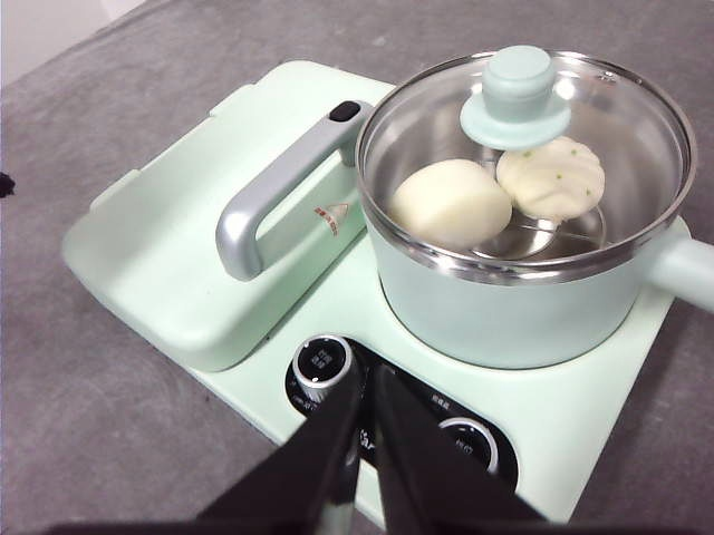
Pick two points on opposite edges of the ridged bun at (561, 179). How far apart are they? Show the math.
Real size ≈ 4.9 cm
Opposite edges: (509, 194), (601, 168)
Size in the image = √((601 − 509)² + (194 − 168)²) = 96 px
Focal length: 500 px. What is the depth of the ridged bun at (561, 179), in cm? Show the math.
Distance = focal length × real size ÷ size in the image = 500 × 4.9 ÷ 96 = 25.5 cm
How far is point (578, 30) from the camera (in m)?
0.558
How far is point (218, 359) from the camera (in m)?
0.286
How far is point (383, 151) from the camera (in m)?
0.282
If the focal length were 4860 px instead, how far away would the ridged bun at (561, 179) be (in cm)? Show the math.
Distance = focal length × real size ÷ size in the image = 4860 × 4.9 ÷ 96 = 248.1 cm
